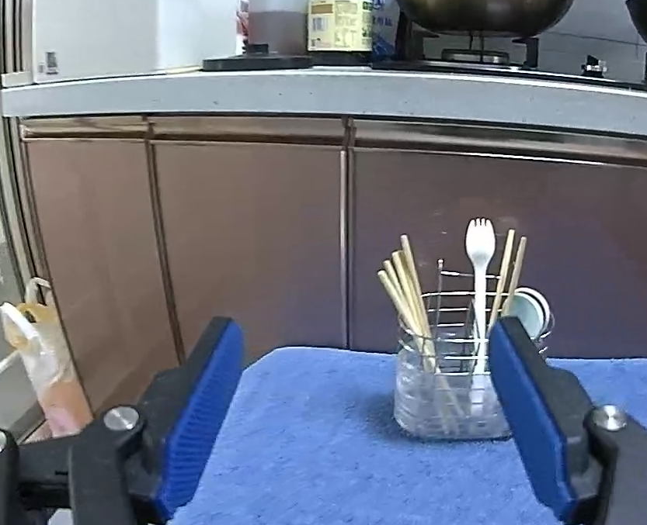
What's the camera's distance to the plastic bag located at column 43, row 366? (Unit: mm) 801 mm
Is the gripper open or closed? Open
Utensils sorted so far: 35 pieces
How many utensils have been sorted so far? 35 pieces have been sorted so far.
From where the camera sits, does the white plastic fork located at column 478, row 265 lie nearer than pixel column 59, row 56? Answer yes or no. yes
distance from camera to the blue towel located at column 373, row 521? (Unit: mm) 375 mm
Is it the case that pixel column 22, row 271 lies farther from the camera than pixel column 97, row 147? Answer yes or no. yes
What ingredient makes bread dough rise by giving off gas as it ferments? Yeast
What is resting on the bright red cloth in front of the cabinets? The cloth is blue, not red, and a clear container holding utensils is resting on it.
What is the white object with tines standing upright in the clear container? A fork
